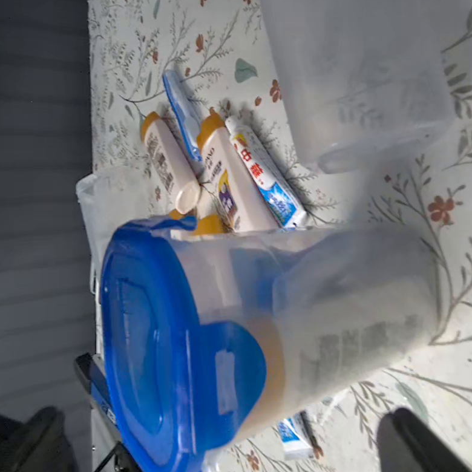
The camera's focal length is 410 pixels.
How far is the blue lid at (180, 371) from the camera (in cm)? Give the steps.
Actual size ~ 7.5 cm
Edge pixels: (112, 237), (218, 446)
Size in the image = sqrt((218 - 112)**2 + (446 - 237)**2) = 234 px
Depth = focal length * actual size / size in the image = 410 * 7.5 / 234 = 13.1 cm
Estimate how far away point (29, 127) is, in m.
0.724
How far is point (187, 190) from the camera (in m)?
0.392
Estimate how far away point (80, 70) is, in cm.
76.0
